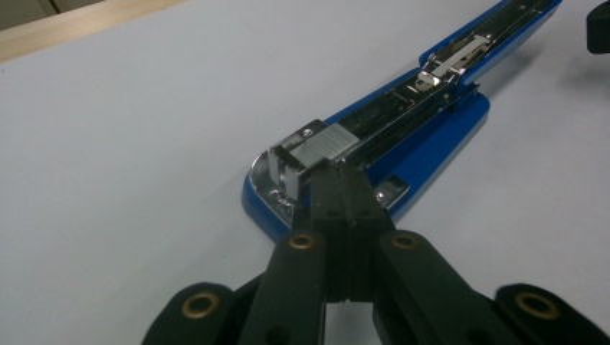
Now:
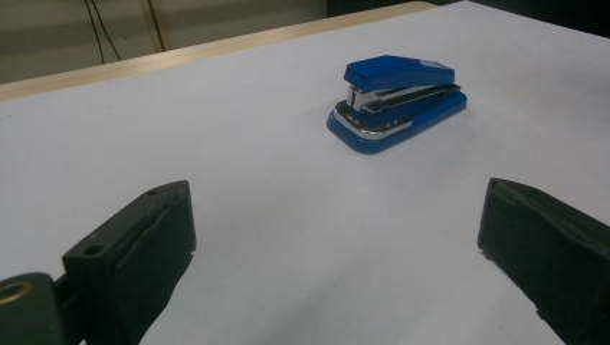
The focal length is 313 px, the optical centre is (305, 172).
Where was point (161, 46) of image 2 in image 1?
[54, 8]
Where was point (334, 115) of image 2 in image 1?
[253, 188]
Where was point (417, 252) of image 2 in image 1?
out of view
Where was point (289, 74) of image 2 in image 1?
[177, 77]
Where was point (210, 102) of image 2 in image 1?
[7, 170]
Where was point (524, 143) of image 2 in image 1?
[603, 187]
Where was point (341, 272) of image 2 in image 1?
out of view
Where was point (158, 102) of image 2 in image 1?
out of view
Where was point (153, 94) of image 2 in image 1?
out of view
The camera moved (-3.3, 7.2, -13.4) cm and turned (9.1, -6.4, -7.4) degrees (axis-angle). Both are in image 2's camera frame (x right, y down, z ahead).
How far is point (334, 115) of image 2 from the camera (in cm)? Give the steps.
Same point in image 1: (253, 188)
Lens distortion: small
Corrected for the turn = (253, 188) rotated by (-9.1, 6.4, 7.4) degrees = (283, 233)
Shift in y = 233 − 115 = 118 px
Pixels from centre = 233 − 172 = 61 px
Depth = (focal length × move down − pixels from centre × move ahead) ÷ shift = (313 × 7.2 − 61 × (-13.4)) ÷ 118 = (2253.6 − (-817.4)) ÷ 118 = 3071 ÷ 118 = 26.0 cm
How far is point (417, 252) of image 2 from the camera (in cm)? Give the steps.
Same point in image 1: out of view, so can't triangulate
Estimated depth ≈ 18.0 cm
